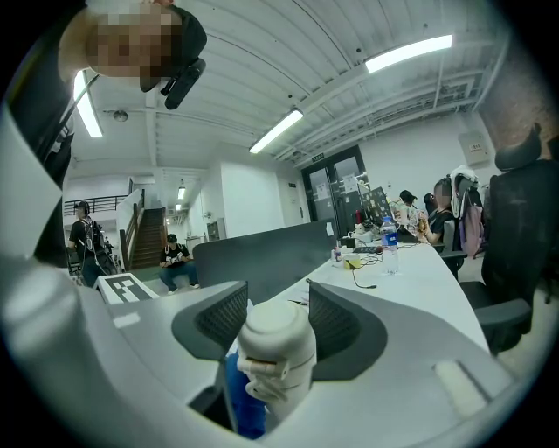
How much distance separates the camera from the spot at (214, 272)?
It's roughly 1.0 feet from the lens.

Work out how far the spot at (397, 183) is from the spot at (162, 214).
25.6 feet

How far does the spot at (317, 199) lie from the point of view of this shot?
Looks like 13.1 feet.

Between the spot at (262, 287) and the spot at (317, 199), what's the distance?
About 12.7 feet, straight-line.

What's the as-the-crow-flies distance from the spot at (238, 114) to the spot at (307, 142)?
Roughly 5.4 feet in a straight line.

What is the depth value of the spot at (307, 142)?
Close to 9.1 feet.

